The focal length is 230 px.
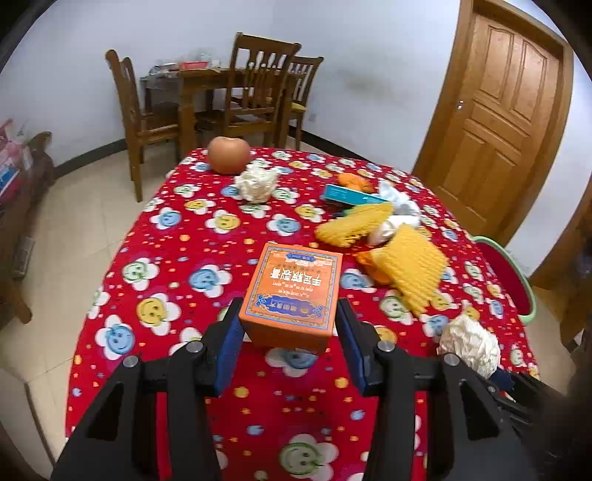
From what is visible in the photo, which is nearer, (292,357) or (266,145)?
(292,357)

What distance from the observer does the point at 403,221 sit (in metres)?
0.263

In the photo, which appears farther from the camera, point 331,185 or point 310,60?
point 310,60

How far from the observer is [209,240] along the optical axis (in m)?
0.237

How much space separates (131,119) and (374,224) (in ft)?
4.149

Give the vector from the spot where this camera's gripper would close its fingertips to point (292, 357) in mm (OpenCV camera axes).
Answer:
(-1, 52, 28)

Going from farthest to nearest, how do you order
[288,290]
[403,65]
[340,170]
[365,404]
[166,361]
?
[403,65] → [340,170] → [365,404] → [288,290] → [166,361]

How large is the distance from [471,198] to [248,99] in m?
1.804

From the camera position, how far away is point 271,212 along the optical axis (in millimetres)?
292

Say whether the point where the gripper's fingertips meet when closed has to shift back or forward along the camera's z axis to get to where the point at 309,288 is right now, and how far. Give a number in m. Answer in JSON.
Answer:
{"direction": "back", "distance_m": 0.023}

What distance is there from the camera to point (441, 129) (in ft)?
4.301

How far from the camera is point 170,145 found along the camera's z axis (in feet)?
5.986

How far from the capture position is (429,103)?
1.212 metres

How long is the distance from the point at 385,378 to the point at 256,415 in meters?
0.110

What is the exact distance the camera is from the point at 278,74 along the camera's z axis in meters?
1.043

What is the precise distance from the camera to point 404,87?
1284 mm

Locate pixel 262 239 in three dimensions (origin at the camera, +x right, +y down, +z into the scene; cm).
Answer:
(-3.5, -0.6, 25.2)

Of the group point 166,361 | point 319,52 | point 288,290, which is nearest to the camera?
point 166,361

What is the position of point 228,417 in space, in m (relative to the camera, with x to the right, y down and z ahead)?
(-0.044, 0.116, 0.116)

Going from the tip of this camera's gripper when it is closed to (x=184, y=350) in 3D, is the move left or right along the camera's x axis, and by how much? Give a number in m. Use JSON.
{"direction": "left", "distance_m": 0.038}

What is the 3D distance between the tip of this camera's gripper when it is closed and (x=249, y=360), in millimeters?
64

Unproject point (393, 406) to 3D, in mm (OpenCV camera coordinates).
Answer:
(26, 42, 44)

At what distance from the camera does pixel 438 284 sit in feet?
0.794

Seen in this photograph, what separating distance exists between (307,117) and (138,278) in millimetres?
2342

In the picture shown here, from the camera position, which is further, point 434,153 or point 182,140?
point 434,153

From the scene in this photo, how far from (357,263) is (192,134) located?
1158 millimetres
